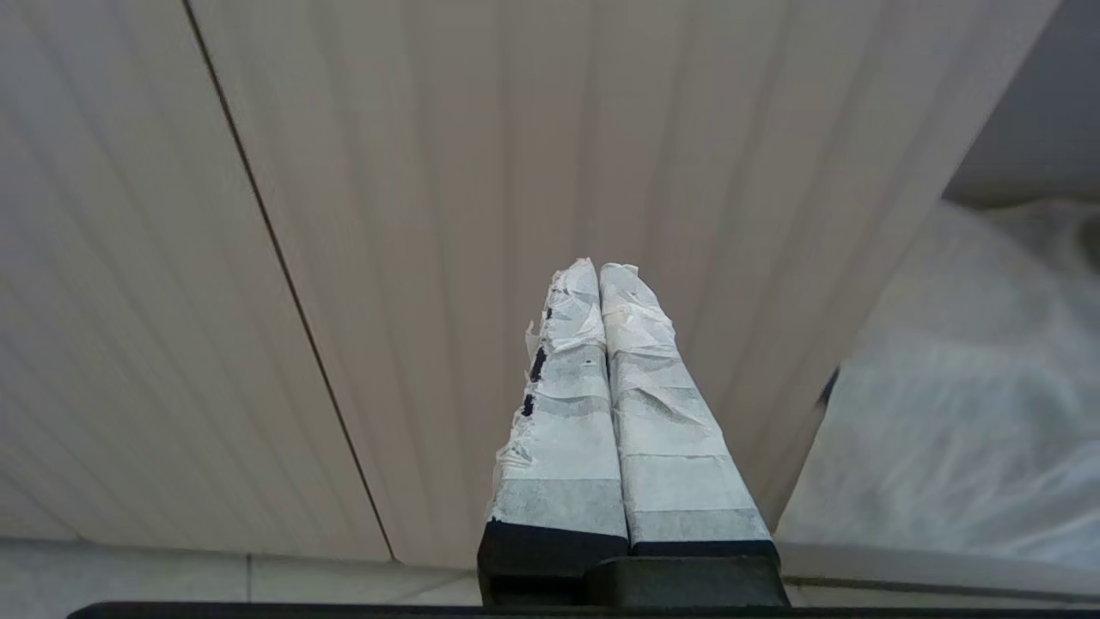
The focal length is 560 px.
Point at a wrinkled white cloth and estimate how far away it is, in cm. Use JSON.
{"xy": [952, 469], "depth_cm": 55.0}
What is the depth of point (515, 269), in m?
0.379
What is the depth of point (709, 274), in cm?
37.6
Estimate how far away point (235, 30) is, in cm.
28.4
